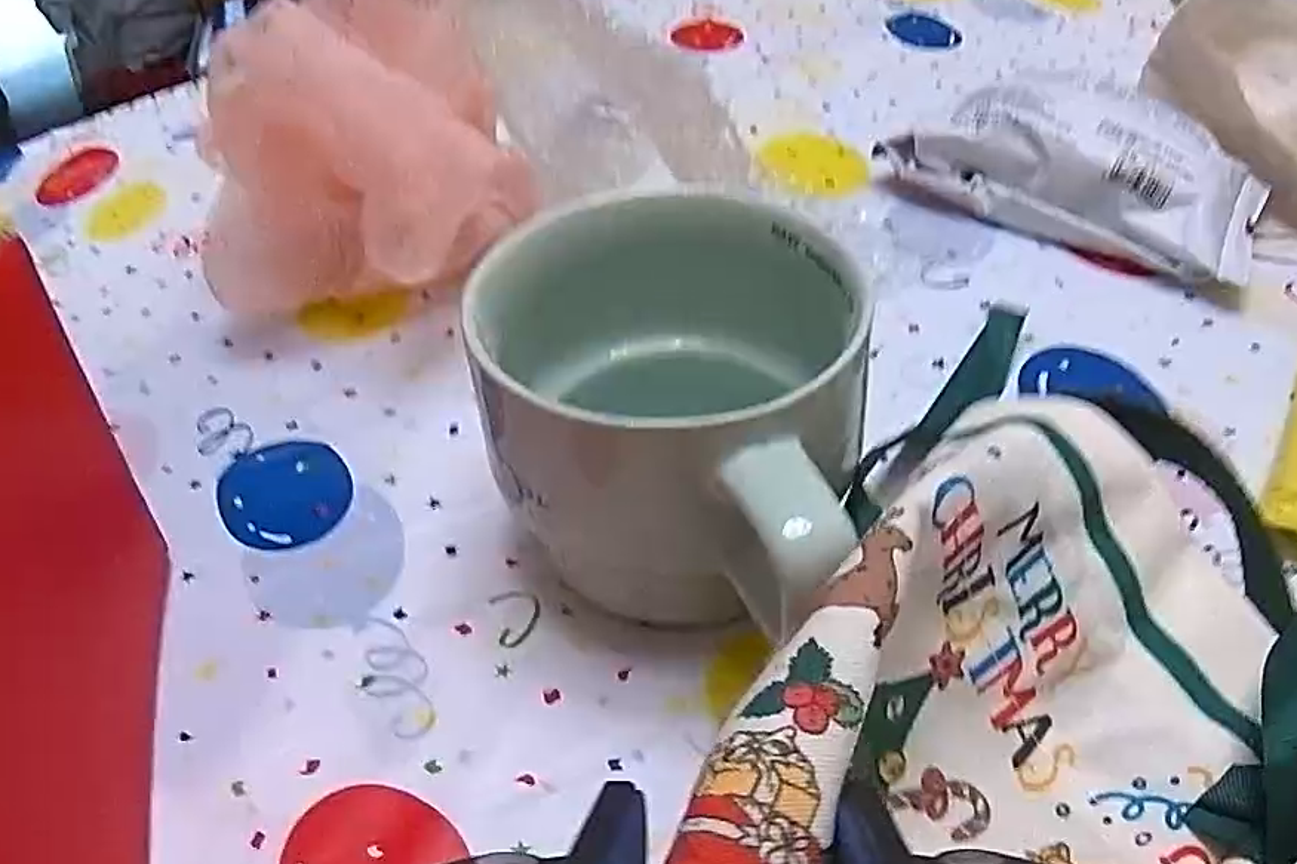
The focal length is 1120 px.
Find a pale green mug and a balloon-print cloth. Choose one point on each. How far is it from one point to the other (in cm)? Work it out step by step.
Pale green mug: at (669, 356), depth ≈ 26.8 cm
Balloon-print cloth: at (389, 691), depth ≈ 24.6 cm
Gap across the image ≈ 10.2 cm
Depth gap = 26.8 - 24.6 = 2.2 cm
Total distance = √(gap across the image² + depth gap²) = √(10.2² + 2.2²) = 10.4 cm
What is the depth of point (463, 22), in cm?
30.8
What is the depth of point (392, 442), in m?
0.301
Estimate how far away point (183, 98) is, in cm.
47.0
